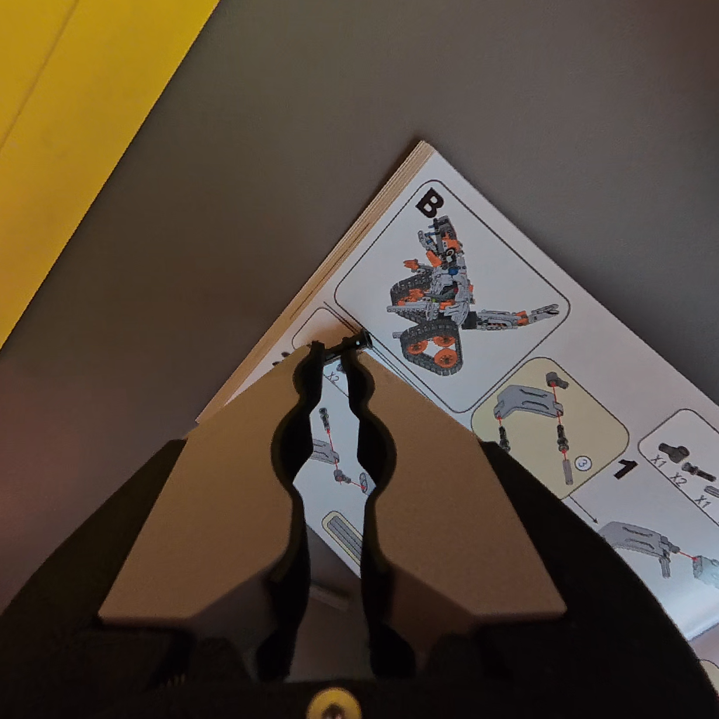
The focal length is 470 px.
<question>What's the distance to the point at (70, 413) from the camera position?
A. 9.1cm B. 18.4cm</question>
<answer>B</answer>
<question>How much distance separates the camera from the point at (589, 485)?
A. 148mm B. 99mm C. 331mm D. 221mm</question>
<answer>A</answer>
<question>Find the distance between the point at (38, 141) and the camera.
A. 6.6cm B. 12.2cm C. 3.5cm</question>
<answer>B</answer>
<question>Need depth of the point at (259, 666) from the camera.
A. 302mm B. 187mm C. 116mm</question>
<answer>B</answer>
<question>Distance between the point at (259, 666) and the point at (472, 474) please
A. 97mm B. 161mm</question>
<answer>B</answer>
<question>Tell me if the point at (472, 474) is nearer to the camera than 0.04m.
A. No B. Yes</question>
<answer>A</answer>
